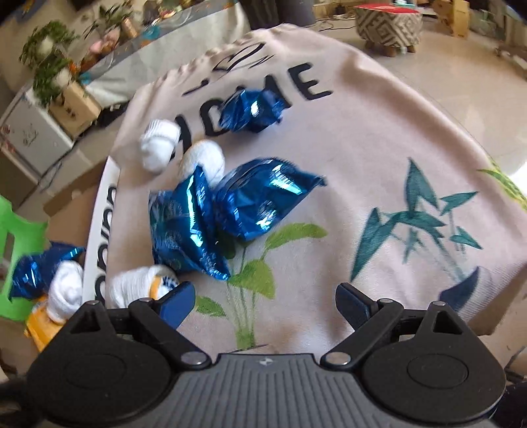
I want a half-size crop that excludes the part of the cloth at 408,220. Which half do I discard, left or right?
Answer:
right
To shove the cloth at 408,220 toward the middle of the image, which side of it do you press on, right or left?
Answer:
right
